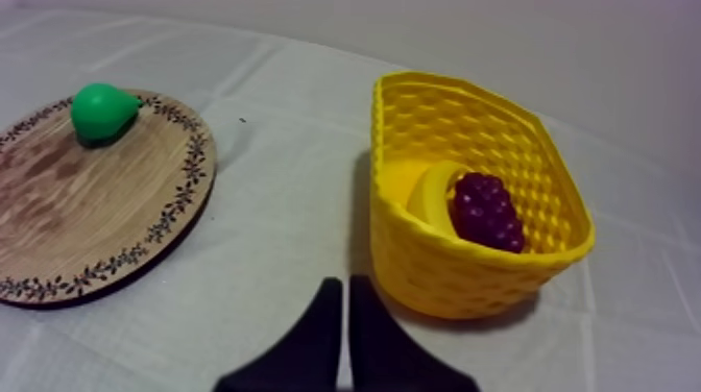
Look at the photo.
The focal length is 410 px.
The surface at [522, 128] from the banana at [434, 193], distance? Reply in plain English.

They're about 0.12 m apart.

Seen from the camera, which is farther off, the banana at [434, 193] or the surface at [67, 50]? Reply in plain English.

The surface at [67, 50] is further away.

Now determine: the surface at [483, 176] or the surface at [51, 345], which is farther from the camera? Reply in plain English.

The surface at [483, 176], I'd say.

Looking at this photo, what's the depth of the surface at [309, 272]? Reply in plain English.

About 0.32 m.

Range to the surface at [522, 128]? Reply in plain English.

0.39 m.

